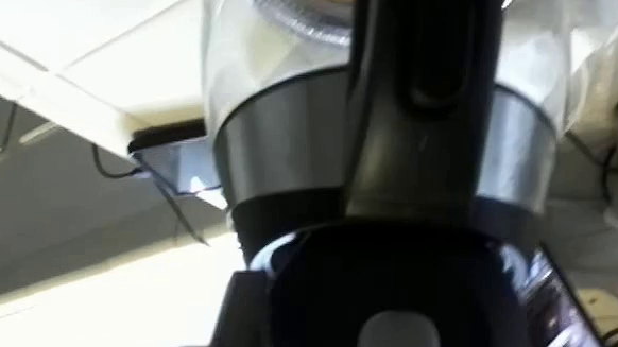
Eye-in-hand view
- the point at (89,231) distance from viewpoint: 37.0 inches.
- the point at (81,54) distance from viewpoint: 20.4 inches.
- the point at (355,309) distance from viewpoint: 10.1 inches.
